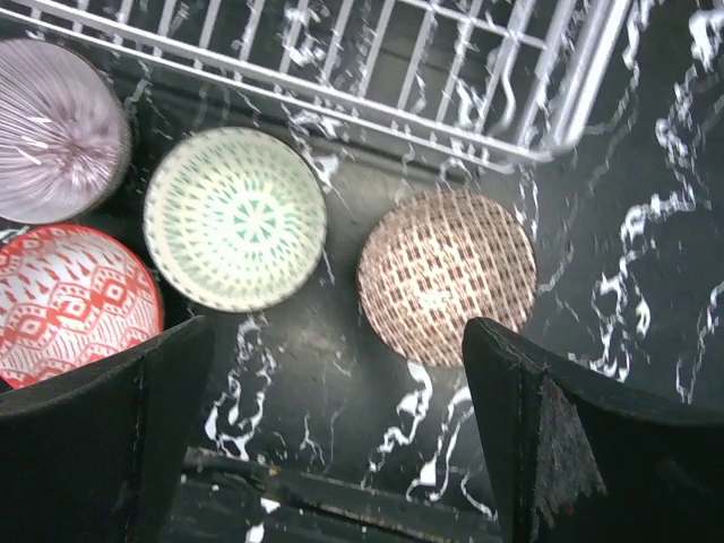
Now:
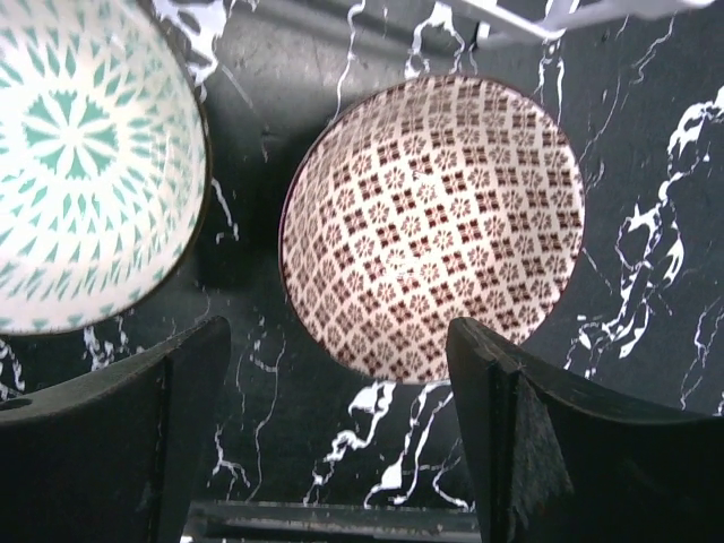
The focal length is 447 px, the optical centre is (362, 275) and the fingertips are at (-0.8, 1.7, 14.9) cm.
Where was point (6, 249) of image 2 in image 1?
[217, 276]
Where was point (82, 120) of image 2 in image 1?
[261, 213]
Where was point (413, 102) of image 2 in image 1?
[432, 203]
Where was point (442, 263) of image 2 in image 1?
[459, 303]
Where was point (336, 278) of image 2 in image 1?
[390, 306]
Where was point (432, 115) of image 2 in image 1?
[446, 211]
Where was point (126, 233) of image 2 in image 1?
[274, 272]
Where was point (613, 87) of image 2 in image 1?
[572, 197]
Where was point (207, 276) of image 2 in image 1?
[312, 305]
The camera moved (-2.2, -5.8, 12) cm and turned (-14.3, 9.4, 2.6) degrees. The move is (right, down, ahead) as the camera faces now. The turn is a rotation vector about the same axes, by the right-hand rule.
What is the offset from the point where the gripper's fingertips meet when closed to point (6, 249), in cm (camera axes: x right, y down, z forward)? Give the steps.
Same point in image 1: (217, 276)
Lens distortion: small
Without the rotation = (217, 276) rotated by (14.3, -9.4, -2.6) degrees = (122, 167)
Parallax in x = 122 - 6 = 116 px
Pixels from centre = 122 - 362 = -240 px
Depth = (focal length * move right - pixels from centre * move ahead) / parallax = (447 * (-2.2) - (-240) * 12) / 116 = (-983.4 - (-2880)) / 116 = 1896.6 / 116 = 16.3 cm
Right of the camera ≈ -13.2 cm
Down from the camera ≈ -1.0 cm
From the fingertips = (right, down, depth) - fingertips = (-13.2, -1.0, 16.3) - (-0.8, 1.7, 14.9) = (-12.4, -2.7, 1.4) cm
Between the fingers? no
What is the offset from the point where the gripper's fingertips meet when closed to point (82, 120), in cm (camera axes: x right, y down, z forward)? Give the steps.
Same point in image 1: (261, 213)
Lens distortion: small
Without the rotation = (261, 213) rotated by (14.3, -9.4, -2.6) degrees = (164, 92)
Parallax in x = 164 - 82 = 82 px
Pixels from centre = 164 - 362 = -198 px
Depth = (focal length * move right - pixels from centre * move ahead) / parallax = (447 * (-2.2) - (-198) * 12) / 82 = (-983.4 - (-2376)) / 82 = 1392.6 / 82 = 17.0 cm
Right of the camera ≈ -10.8 cm
Down from the camera ≈ -6.0 cm
From the fingertips = (right, down, depth) - fingertips = (-10.8, -6.0, 17.0) - (-0.8, 1.7, 14.9) = (-10.0, -7.7, 2.1) cm
Between the fingers? no
